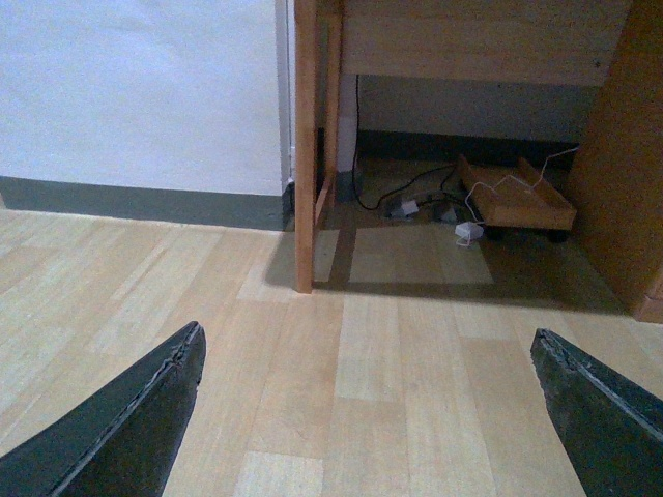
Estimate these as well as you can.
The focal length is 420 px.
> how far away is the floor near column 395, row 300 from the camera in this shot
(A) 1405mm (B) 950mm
(B)
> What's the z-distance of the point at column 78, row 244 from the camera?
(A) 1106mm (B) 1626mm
(A)
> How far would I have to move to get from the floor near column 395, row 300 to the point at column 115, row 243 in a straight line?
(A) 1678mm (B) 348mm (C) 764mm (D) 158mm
(C)
